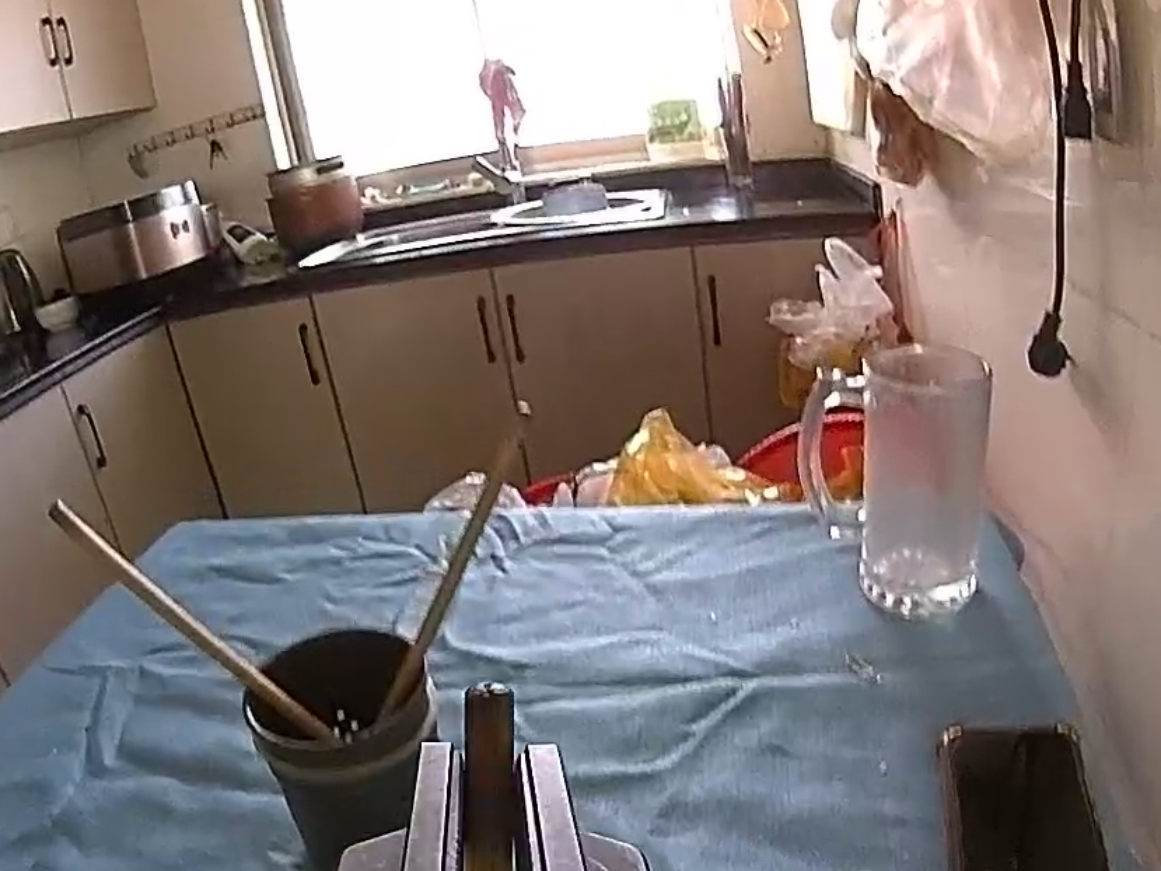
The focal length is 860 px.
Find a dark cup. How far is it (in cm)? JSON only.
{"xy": [345, 793], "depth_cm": 34.5}
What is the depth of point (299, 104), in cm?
205.0
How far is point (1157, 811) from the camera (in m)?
0.44
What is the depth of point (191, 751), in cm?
49.2
